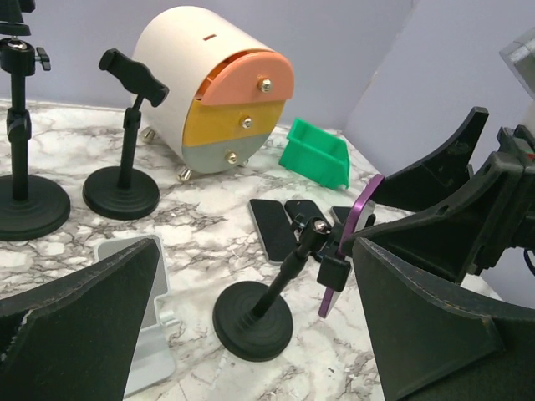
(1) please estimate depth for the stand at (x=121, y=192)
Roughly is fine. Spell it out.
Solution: fifty centimetres
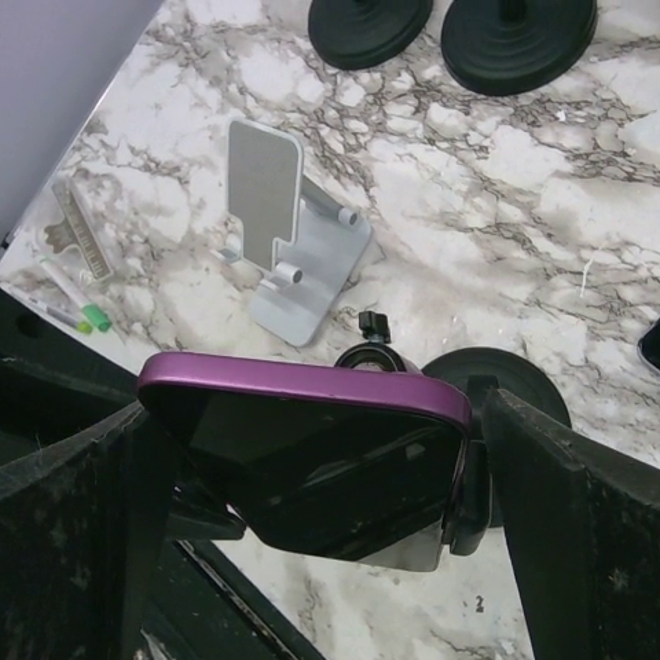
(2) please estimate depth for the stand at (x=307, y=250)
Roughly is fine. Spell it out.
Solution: forty-two centimetres
